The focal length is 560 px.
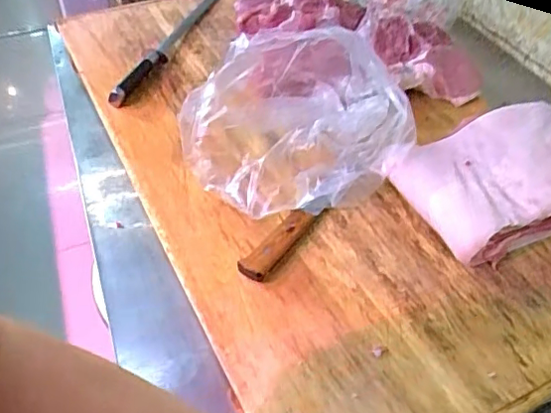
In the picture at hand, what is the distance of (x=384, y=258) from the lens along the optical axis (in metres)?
0.659

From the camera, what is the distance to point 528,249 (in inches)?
25.90

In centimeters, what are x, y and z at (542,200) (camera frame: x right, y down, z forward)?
(29.5, -0.7, 62.3)

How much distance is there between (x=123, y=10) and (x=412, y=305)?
2.766 feet

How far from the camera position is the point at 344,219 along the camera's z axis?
2.284ft

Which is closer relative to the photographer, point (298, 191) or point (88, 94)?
point (298, 191)

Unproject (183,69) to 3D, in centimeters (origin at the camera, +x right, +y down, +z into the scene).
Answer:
(-15.1, -22.3, 92.1)

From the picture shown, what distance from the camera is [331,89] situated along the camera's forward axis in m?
0.797

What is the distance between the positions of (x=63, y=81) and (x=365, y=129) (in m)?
0.582

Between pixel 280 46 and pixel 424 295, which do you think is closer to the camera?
pixel 424 295

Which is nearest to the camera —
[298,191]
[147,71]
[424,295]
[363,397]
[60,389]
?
[60,389]

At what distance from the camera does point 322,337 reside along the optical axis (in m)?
0.585

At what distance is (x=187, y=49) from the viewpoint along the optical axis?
966 millimetres

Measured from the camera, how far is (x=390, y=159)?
0.699 meters

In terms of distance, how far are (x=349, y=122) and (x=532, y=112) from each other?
0.220m

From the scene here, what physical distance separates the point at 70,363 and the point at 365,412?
31.4 cm

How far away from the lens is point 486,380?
55.2cm

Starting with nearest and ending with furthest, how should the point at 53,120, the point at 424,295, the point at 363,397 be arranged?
the point at 363,397, the point at 424,295, the point at 53,120

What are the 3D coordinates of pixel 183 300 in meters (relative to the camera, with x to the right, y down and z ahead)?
(-0.106, 0.108, 0.648)

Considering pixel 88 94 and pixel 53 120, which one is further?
pixel 53 120

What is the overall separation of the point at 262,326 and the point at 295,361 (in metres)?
0.054

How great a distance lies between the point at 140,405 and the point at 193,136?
49.7 cm

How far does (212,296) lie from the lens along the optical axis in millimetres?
627
